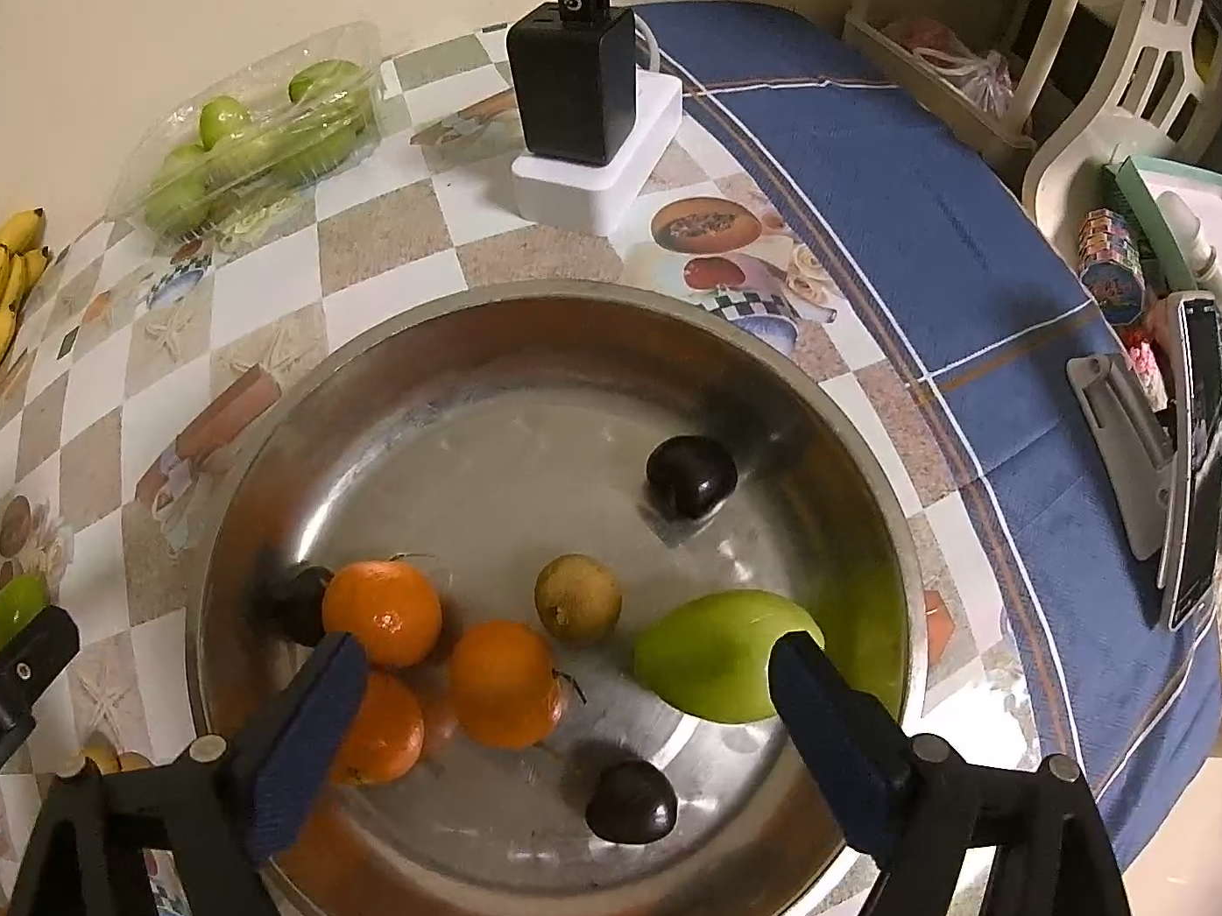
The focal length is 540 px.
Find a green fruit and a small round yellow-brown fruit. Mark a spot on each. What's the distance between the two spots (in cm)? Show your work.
Green fruit: pixel (705, 656), depth ≈ 13.1 cm
Small round yellow-brown fruit: pixel (574, 593), depth ≈ 14.7 cm
Offset across the image ≈ 3.7 cm
Depth offset = 14.7 − 13.1 = 1.6 cm
Total distance = √(offset across the image² + depth offset²) = √(3.7² + 1.6²) = 4.0 cm
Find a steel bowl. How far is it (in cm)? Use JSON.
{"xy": [481, 439], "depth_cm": 18.7}
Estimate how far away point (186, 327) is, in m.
0.223
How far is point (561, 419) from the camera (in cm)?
18.7
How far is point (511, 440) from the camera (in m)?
0.186
